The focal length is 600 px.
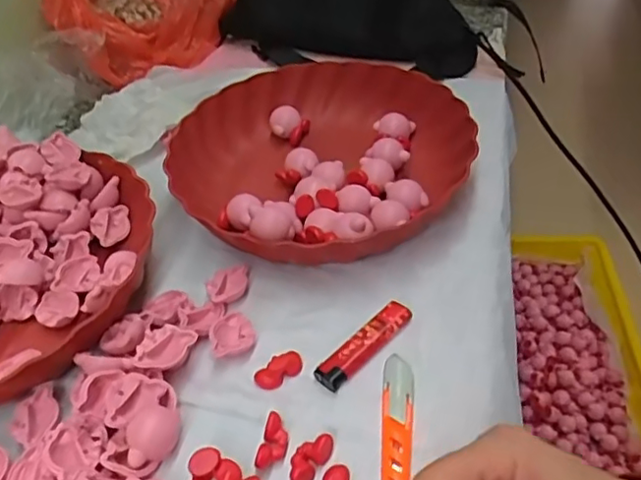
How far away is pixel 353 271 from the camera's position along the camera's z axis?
43.4 centimetres

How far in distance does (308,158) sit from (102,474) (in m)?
0.279

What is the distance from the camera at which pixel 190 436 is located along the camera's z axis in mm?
360

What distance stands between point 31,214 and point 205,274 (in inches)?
5.42

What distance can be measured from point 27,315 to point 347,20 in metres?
0.480

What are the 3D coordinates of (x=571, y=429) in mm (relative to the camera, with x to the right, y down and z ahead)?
(429, 323, 1021)

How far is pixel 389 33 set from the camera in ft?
2.203

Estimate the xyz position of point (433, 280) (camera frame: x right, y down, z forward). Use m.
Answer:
(0.078, 0.028, 0.417)

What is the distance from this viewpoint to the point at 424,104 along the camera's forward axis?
52.3cm

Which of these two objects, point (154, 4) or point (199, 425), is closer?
point (199, 425)

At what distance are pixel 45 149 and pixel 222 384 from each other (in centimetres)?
25.3

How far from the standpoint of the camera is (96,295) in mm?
411

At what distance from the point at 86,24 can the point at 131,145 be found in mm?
162

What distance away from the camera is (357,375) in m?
0.368

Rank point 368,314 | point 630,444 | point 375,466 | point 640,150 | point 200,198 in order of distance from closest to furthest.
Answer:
point 375,466
point 368,314
point 200,198
point 630,444
point 640,150

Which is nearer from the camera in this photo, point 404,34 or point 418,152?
point 418,152

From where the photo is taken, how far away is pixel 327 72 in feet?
1.833

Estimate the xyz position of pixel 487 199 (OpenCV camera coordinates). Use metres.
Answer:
(0.133, -0.033, 0.478)

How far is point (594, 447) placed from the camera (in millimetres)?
1010

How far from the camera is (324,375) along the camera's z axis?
367 mm

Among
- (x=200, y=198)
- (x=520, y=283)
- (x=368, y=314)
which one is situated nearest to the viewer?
(x=368, y=314)

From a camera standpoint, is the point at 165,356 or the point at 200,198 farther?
the point at 200,198

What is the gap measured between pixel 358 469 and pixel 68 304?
0.759ft
